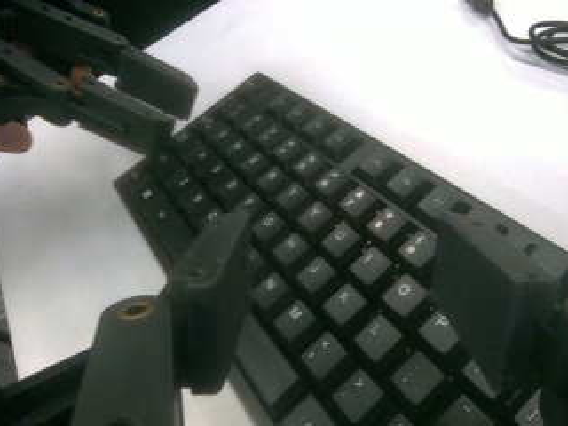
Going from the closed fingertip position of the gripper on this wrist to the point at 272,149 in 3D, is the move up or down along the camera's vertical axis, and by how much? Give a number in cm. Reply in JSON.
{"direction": "up", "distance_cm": 4.3}

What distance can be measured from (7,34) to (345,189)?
18.1 cm

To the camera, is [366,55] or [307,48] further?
[307,48]

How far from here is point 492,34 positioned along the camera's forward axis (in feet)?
0.822

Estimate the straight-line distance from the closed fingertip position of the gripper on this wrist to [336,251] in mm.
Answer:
56

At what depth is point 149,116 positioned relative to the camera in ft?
0.582

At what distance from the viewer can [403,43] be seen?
276mm

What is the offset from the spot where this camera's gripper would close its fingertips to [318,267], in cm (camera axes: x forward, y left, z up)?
(5.4, 0.1, -1.7)

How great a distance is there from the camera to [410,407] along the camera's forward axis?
124 mm

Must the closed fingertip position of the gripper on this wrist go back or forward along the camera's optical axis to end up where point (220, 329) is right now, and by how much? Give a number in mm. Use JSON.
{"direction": "back", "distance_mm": 38}

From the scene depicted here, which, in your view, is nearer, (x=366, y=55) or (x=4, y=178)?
(x=366, y=55)

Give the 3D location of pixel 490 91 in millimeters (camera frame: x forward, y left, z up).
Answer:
(221, -123, 72)

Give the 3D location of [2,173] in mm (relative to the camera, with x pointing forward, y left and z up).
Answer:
(341, 238, 34)

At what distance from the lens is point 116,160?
0.981 feet

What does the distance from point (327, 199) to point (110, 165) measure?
19.1 cm

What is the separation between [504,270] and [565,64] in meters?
0.209

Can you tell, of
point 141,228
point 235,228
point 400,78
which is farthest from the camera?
point 400,78

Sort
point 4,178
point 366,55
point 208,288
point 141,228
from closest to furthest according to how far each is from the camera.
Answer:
point 208,288
point 141,228
point 366,55
point 4,178

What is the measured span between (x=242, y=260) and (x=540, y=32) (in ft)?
0.801

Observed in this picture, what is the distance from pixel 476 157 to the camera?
0.647 ft

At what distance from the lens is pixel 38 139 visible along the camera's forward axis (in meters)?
0.358

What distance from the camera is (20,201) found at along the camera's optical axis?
1.009 ft

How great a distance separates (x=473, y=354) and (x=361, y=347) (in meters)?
0.064

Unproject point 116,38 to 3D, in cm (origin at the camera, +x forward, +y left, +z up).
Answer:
(20.8, 8.8, 9.2)

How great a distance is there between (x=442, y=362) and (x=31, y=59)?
20.4 centimetres

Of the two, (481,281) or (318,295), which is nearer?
(481,281)

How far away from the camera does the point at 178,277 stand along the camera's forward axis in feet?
0.231
